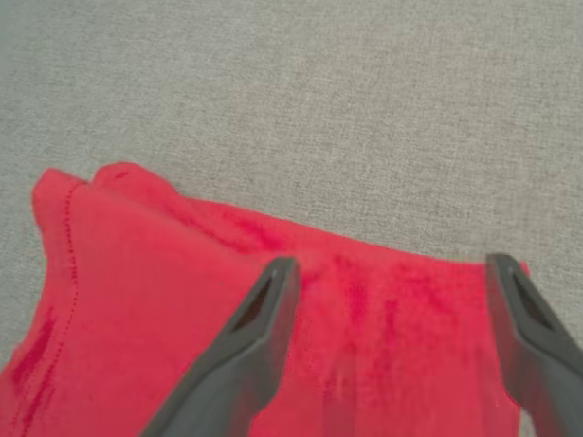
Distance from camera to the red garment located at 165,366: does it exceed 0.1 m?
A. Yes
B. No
A.

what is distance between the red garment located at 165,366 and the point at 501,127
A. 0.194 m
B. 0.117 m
A.

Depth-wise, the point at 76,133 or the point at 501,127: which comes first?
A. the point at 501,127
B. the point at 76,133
A.

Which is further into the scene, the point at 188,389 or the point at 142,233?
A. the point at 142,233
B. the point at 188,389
A.

